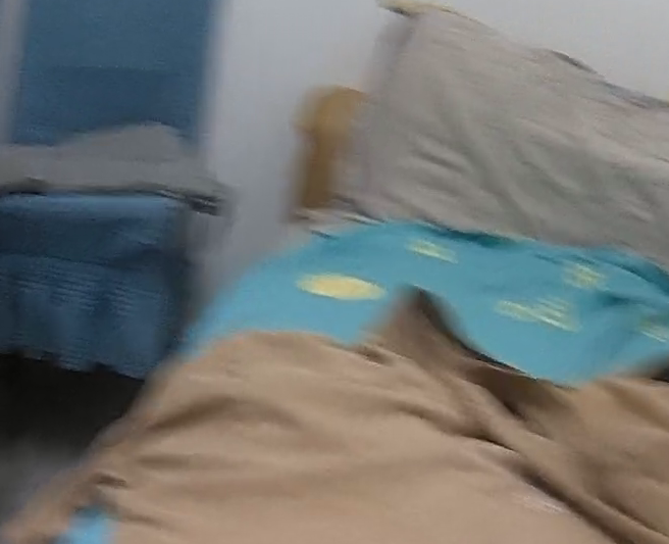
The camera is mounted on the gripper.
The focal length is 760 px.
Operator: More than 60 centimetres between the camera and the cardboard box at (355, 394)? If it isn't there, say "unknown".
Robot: unknown
Operator: Do you see a teal bedsheet anywhere?
Robot: yes
